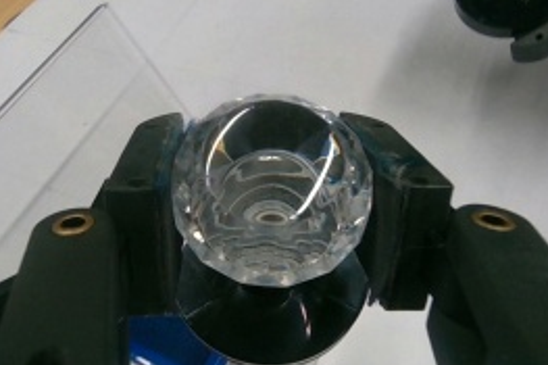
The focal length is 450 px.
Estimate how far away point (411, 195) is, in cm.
8.0
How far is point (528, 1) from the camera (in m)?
0.219
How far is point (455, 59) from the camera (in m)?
0.294
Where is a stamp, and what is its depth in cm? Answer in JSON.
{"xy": [269, 190], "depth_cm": 9.7}
